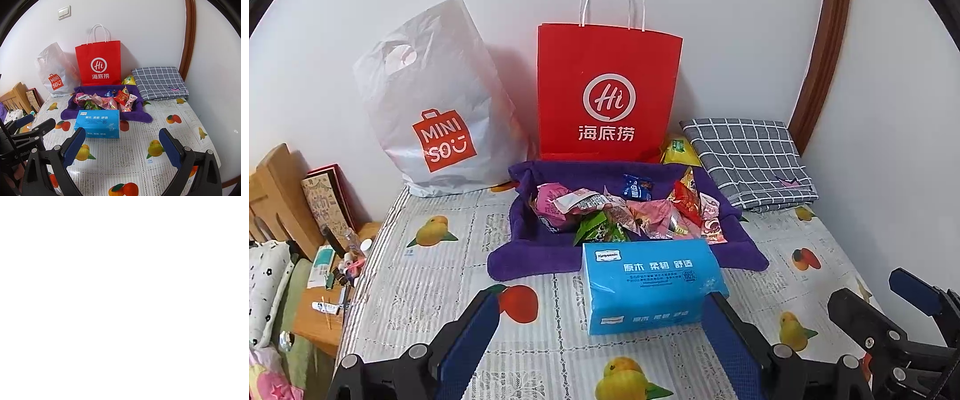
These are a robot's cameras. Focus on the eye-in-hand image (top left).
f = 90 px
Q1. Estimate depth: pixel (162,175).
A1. 7.7in.

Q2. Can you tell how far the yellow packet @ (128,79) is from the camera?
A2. 20.8in.

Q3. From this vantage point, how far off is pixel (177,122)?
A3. 13.8in.

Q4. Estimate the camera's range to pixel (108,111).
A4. 12.8in.

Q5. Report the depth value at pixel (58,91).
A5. 17.7in.

